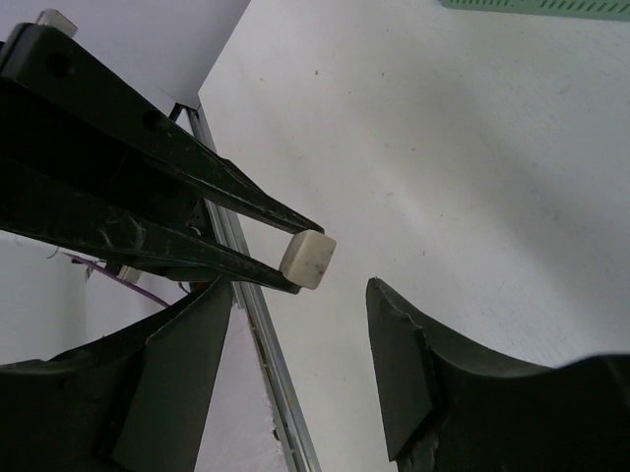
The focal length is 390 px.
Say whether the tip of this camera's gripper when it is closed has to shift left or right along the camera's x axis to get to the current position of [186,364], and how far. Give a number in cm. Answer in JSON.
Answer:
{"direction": "left", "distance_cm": 2.7}

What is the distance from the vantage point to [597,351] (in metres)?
0.23

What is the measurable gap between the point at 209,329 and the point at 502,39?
31.3 centimetres

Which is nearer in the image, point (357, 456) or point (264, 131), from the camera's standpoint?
point (357, 456)

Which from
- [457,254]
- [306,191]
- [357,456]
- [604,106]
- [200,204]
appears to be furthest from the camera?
[200,204]

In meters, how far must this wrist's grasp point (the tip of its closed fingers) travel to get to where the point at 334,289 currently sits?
0.24

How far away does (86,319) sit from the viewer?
0.96 m

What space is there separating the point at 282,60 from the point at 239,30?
16.0 centimetres

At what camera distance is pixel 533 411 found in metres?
0.04

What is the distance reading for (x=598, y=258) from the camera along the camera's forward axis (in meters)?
0.23

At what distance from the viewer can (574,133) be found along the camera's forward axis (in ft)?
0.83

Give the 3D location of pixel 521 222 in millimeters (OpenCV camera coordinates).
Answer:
(144, -13, 269)

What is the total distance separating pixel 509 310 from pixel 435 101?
0.18m

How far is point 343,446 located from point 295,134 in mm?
344

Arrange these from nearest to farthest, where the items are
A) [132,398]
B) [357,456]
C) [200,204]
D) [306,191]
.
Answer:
[132,398], [357,456], [306,191], [200,204]

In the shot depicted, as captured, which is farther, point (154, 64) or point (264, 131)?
point (154, 64)

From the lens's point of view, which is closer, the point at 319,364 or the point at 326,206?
the point at 319,364

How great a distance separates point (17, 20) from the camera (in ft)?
1.76

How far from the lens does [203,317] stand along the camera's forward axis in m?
0.11

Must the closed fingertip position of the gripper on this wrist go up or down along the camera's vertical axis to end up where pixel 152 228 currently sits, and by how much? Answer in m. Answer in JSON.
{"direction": "up", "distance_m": 0.022}

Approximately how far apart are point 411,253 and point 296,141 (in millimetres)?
217

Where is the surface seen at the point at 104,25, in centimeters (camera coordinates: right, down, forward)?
(-32.2, -33.2, 58.3)

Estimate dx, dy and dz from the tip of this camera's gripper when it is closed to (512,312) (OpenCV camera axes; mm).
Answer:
(142, 32, 115)

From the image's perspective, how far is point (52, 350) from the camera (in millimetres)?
850

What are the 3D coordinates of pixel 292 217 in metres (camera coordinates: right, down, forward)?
(-0.009, -0.010, 0.159)

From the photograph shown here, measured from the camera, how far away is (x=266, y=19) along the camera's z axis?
0.56 metres

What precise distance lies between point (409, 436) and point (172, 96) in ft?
2.48
